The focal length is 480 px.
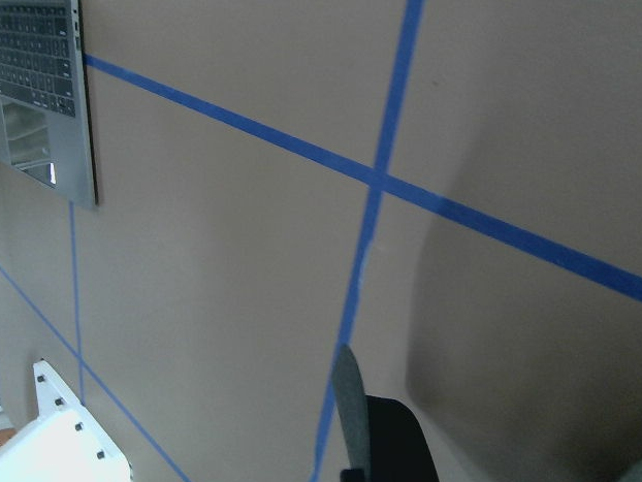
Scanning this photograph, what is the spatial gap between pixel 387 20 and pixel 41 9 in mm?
406

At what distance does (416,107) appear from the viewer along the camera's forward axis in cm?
24.7

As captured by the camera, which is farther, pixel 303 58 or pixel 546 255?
pixel 303 58

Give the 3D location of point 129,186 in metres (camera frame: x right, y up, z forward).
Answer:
(-0.182, 0.052, 0.454)

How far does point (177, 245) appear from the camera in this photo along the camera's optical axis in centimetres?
42.4

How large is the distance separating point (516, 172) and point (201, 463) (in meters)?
0.427

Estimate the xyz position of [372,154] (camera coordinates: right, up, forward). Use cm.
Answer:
(2.9, 4.9, 27.0)

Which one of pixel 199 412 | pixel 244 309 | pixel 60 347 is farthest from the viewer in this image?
pixel 60 347

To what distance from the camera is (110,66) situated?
428mm

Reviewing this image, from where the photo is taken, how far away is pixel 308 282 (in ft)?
1.072

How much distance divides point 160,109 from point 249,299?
0.569ft

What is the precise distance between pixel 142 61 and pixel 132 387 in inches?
14.32

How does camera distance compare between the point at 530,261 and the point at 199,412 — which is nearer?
the point at 530,261

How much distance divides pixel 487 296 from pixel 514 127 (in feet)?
0.280

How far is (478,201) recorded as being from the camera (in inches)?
9.30

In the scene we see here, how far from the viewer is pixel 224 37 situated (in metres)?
0.326

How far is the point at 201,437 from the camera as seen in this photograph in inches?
18.63

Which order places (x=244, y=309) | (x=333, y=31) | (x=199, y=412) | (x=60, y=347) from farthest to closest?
1. (x=60, y=347)
2. (x=199, y=412)
3. (x=244, y=309)
4. (x=333, y=31)

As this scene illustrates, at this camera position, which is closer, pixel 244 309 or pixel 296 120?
pixel 296 120

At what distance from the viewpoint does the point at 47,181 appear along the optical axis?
1.844ft

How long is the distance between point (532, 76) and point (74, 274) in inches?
22.22

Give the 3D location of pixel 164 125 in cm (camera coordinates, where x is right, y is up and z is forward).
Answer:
(-13.0, 9.6, 39.5)

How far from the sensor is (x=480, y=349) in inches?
10.01
